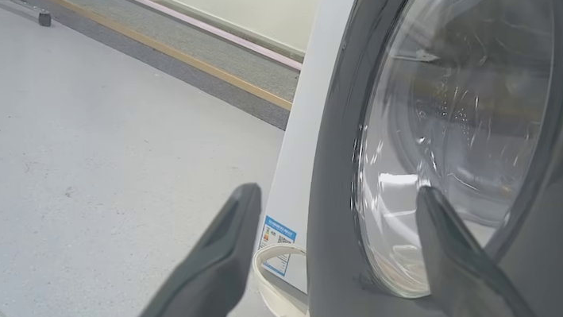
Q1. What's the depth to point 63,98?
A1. Estimated at 127.6 centimetres.

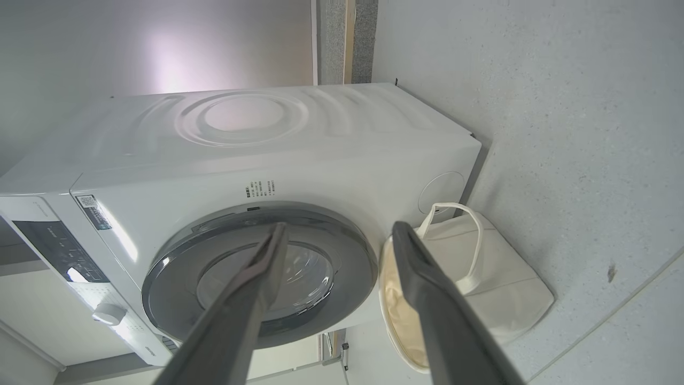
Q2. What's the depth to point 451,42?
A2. Estimated at 59.0 centimetres.

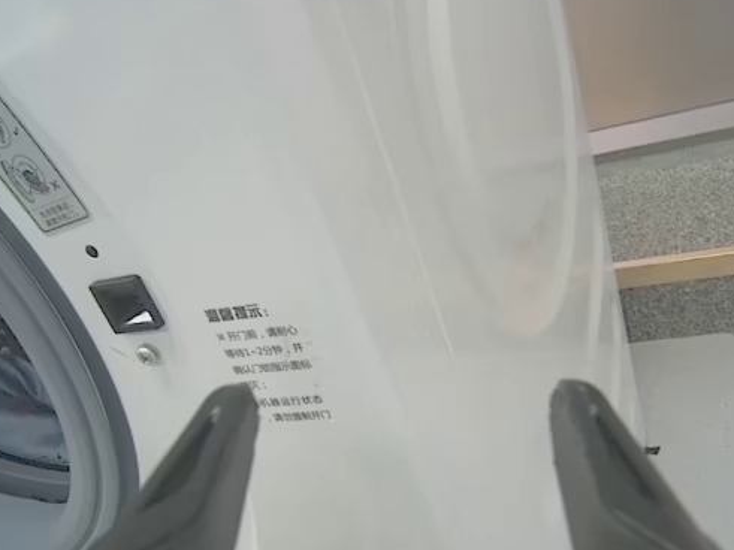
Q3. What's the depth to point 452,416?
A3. Estimated at 27.5 centimetres.

